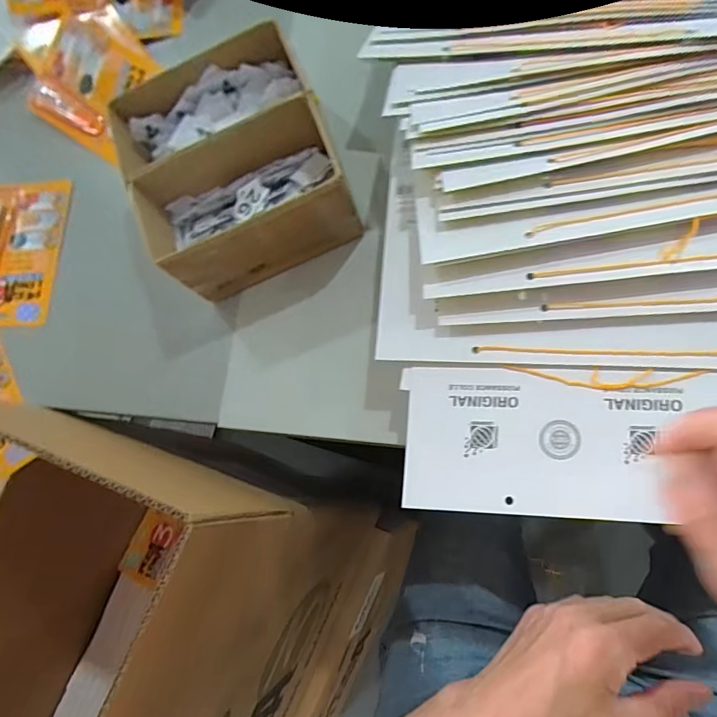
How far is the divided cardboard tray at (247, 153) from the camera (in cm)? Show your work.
Edges: (183, 61), (281, 273)
Actual size ≈ 20.4 cm
Apparent size = sqrt((281 - 183)^2 + (273 - 61)^2) = 234 px
Focal length ≈ 480 px
Depth = focal length * actual size / apparent size = 480 * 20.4 / 234 = 41.8 cm
